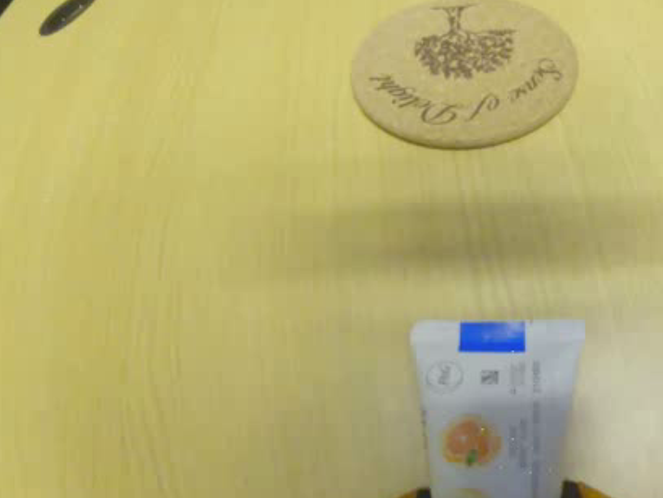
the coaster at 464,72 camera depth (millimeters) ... 204
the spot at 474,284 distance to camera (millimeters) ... 170
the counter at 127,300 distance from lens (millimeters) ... 208
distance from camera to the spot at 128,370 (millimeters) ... 197
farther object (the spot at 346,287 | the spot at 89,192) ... spot at 89,192
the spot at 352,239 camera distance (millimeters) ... 190
